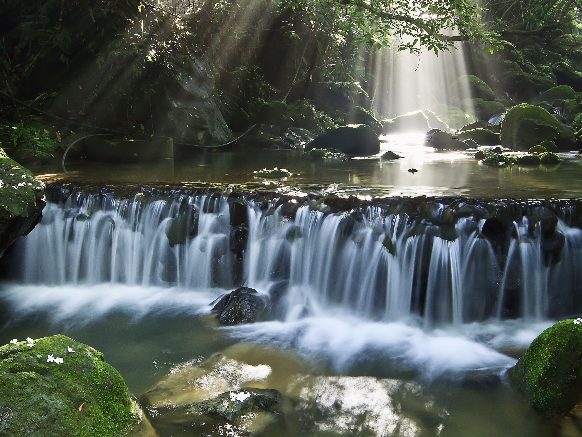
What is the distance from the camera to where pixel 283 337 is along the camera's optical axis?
216 inches

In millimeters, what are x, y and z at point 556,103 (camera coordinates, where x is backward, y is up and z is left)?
(-25628, 6317, -14581)

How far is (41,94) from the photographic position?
12550 millimetres

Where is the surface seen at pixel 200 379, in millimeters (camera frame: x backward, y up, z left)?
(-4504, -1520, 850)

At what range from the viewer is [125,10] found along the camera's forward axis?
12.8 meters

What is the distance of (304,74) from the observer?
21.5m

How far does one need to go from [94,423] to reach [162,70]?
12.2 metres

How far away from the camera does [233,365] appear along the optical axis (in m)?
4.78

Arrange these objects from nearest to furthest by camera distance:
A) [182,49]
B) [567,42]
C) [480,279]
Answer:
[480,279], [182,49], [567,42]

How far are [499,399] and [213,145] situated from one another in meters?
12.9

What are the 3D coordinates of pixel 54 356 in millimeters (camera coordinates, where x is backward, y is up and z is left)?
(-3335, -959, 1640)

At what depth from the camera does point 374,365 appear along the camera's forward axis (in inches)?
192

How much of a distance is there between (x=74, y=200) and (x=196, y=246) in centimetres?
218

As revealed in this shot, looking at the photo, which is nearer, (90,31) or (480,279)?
(480,279)

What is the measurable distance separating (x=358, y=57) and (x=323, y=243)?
91.7 feet

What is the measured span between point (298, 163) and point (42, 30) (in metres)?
7.25

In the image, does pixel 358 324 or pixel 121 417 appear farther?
pixel 358 324

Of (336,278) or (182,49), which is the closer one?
(336,278)

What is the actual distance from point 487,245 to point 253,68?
51.3 feet

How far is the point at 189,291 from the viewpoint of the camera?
271 inches

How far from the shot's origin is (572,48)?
3284 cm

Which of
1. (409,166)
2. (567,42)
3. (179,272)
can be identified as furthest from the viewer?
(567,42)

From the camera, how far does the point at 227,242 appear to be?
23.1ft
